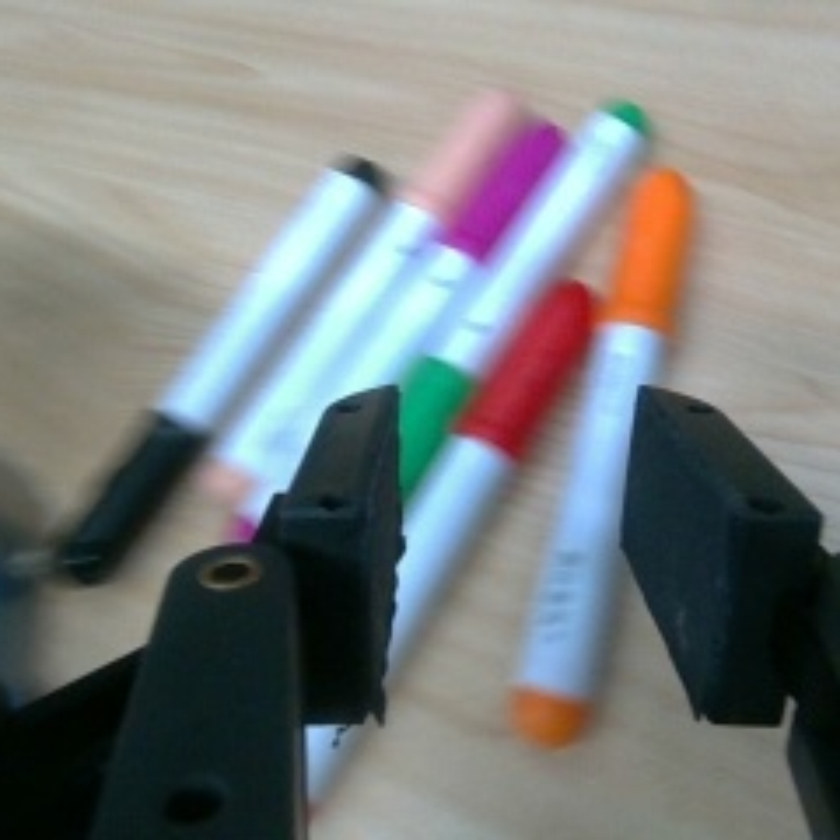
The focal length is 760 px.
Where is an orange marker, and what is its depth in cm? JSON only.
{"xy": [558, 677], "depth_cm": 14.4}
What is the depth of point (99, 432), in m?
0.212
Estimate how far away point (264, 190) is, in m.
0.234
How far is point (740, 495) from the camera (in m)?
0.075
